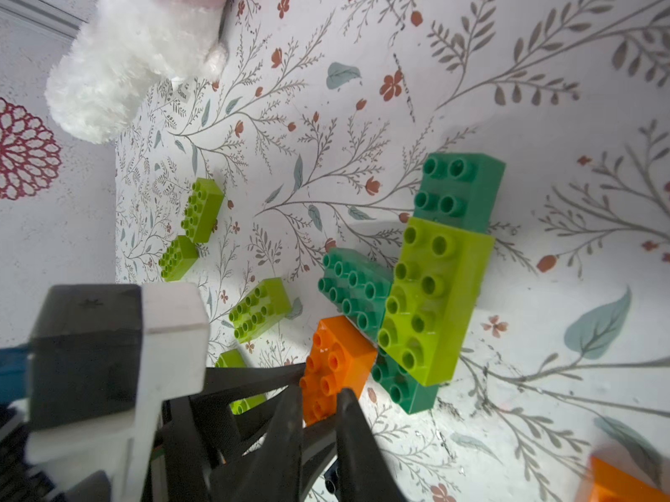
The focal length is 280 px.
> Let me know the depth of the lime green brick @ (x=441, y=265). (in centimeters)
11.7 centimeters
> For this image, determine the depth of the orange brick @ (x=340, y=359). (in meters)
0.153 meters
